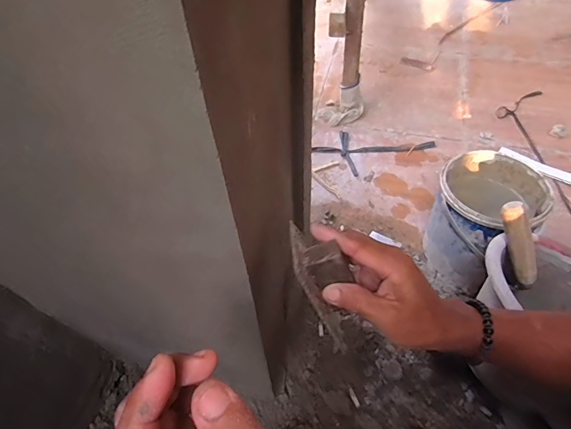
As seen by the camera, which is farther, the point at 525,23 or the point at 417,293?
the point at 525,23

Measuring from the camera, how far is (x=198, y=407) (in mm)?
177

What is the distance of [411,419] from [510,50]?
109.4 centimetres

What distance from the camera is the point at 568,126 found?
0.99m

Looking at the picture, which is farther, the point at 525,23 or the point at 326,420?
the point at 525,23

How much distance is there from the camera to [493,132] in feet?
3.32

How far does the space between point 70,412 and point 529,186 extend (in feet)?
2.64

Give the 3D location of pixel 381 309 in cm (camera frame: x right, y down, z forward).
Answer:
(7.9, 7.8, 33.4)

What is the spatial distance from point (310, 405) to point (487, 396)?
26.1cm

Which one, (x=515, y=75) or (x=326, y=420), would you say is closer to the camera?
(x=326, y=420)

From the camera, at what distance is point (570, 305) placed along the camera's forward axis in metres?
0.60

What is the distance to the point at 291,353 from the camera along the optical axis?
690mm

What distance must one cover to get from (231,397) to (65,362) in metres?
0.41

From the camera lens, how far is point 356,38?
935 mm

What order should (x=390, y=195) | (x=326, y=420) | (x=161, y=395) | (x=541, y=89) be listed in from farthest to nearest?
(x=541, y=89) → (x=390, y=195) → (x=326, y=420) → (x=161, y=395)

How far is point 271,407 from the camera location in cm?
64.3

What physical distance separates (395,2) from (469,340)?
1346 millimetres

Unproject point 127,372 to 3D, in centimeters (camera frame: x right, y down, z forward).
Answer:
(-25.1, 25.2, 66.4)

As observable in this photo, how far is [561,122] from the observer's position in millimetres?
998

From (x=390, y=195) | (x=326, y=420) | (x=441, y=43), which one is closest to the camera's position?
(x=326, y=420)

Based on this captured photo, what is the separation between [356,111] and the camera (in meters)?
1.05

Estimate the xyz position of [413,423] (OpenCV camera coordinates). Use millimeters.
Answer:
(184, 298, 580)

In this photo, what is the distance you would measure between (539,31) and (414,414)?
4.002 feet
